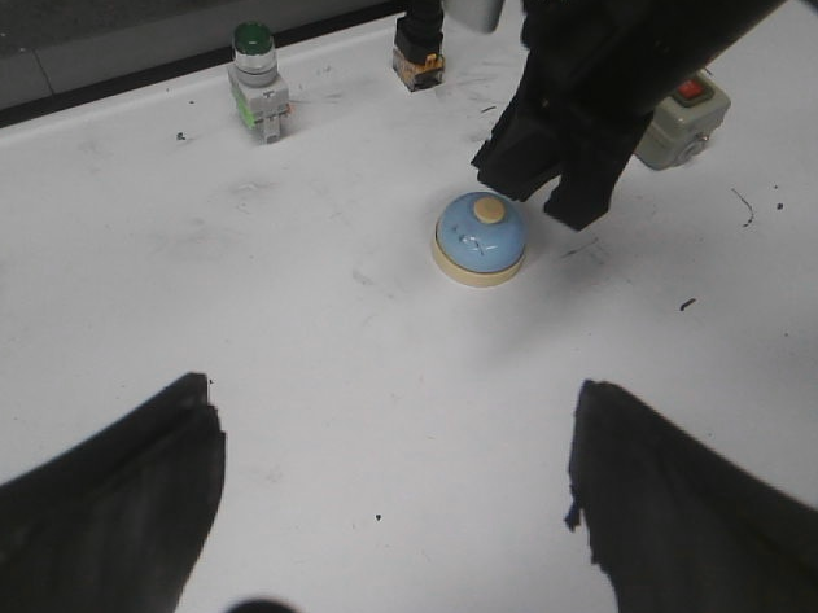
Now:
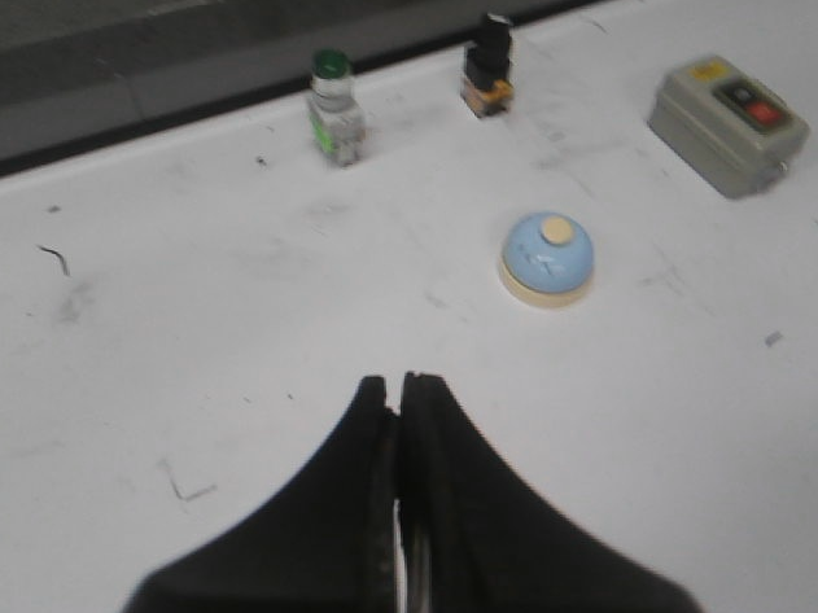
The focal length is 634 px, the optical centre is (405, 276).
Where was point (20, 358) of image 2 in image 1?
out of view
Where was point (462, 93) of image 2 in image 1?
[393, 65]
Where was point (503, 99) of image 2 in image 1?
[435, 71]
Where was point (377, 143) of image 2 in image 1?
[305, 117]
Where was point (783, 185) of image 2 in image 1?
[706, 157]
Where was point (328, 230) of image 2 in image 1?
[254, 209]
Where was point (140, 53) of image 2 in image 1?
[44, 24]
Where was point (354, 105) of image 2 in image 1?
[278, 79]
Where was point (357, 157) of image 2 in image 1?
[282, 132]
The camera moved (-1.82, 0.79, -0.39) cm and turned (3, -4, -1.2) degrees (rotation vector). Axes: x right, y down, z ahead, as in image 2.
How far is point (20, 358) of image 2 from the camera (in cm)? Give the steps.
Same point in image 1: out of view, so can't triangulate
Depth ~ 37.8 cm
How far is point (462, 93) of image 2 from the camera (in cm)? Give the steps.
Same point in image 1: (393, 65)
Lens distortion: small
Without the rotation = (393, 65) rotated by (-3, 4, 1.2) degrees = (441, 101)
Parallax in x = 441 - 462 = -21 px
Pixels from centre = 441 - 405 = 36 px
Depth = (focal length * move right - pixels from centre * move ahead) / parallax = (634 * (-1.82) - 36 * (-0.39)) / (-21) = (-1153.88 - (-14.04)) / (-21) = -1139.84 / (-21) = 54.3 cm
